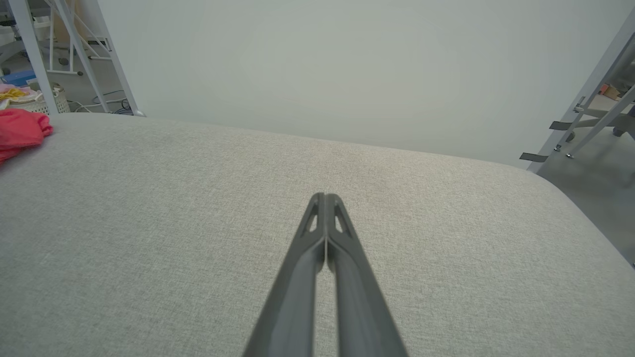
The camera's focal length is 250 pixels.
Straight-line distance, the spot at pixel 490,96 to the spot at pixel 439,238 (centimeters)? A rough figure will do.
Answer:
approx 45cm
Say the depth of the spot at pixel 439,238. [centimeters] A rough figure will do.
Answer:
It's 28cm away.
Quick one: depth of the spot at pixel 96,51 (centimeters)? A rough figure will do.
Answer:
About 221cm.
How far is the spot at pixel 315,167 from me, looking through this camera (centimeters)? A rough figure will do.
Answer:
Maybe 37cm.
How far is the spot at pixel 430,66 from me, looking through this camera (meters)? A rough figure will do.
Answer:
The spot at pixel 430,66 sits about 0.54m away.
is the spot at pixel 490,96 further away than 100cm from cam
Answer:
no
